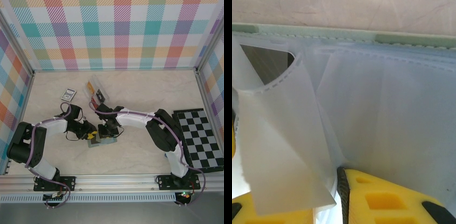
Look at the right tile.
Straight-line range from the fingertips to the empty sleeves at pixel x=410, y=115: 4.6 centimeters.
